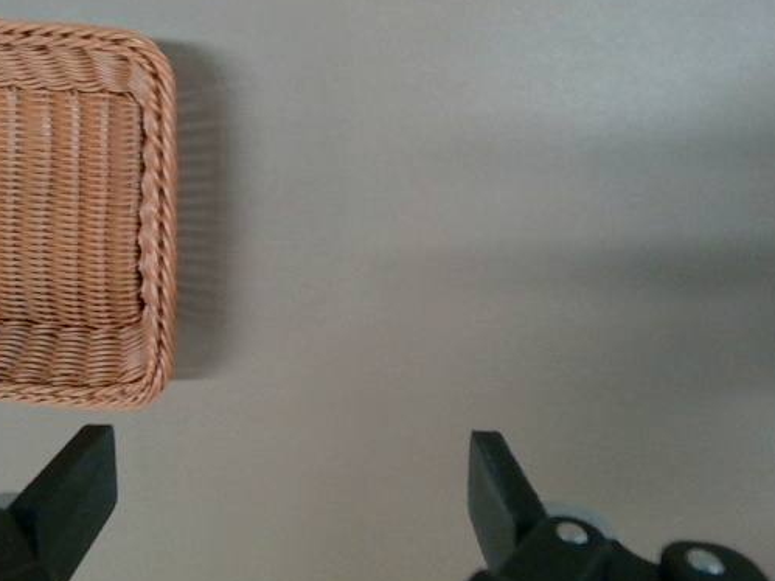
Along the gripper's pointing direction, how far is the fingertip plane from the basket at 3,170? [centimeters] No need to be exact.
approx. 27 cm

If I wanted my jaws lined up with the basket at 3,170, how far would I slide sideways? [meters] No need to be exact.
0.22 m left

